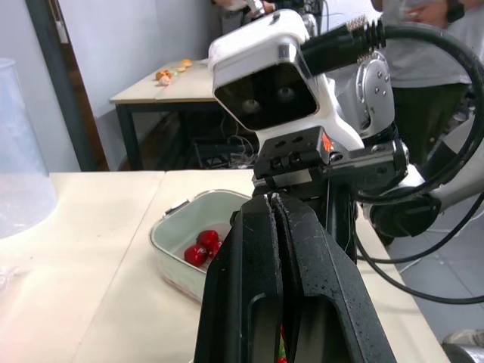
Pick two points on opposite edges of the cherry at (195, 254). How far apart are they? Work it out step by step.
Physical span ≈ 2.9 cm
Edges: (188, 247), (203, 262)
Apparent span = √((203 − 188)² + (262 − 247)²) = 21 px
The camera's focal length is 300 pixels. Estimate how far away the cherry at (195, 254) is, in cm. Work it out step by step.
Depth = focal length × physical span ÷ apparent span = 300 × 2.9 ÷ 21 = 41.4 cm
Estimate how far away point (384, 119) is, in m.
0.237
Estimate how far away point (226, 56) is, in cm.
13.2
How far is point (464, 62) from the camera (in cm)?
12.0
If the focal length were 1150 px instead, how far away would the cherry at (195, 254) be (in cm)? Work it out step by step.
Depth = focal length × physical span ÷ apparent span = 1150 × 2.9 ÷ 21 = 158.8 cm
